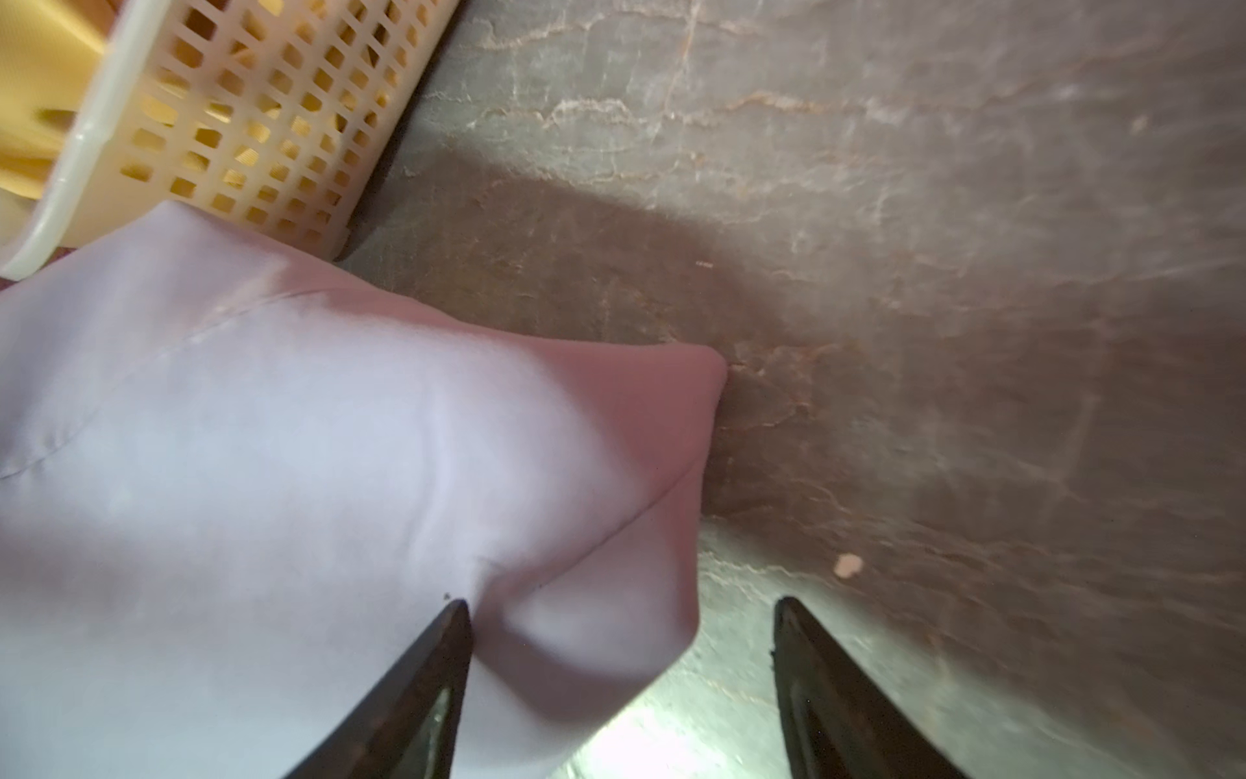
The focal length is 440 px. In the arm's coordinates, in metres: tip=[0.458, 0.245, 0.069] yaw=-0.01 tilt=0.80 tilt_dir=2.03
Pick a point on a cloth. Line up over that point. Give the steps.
Cloth: pixel (292, 458)
Spot straight below the gripper: (687, 585)
Gap right in the image ≈ -0.065 m
Gap up in the image ≈ 0.034 m
Image right, in the arm's axes = (cos(yaw), sin(yaw)) = (cos(-0.01), sin(-0.01)) = (1.000, -0.010)
Image up, in the arm's axes = (-sin(yaw), cos(yaw)) = (0.010, 1.000)
Move = gap right × image right + gap up × image up = -0.065 × (1.000, -0.010) + 0.034 × (0.010, 1.000) = (-0.065, 0.035) m
New position = tip + move = (0.458, 0.245) + (-0.065, 0.035) = (0.393, 0.280) m
Length of the move = √((-0.065)² + 0.035²) = 0.074 m
Lined up already (within 0.02 m)? 0.074 ≥ 0.02, so no
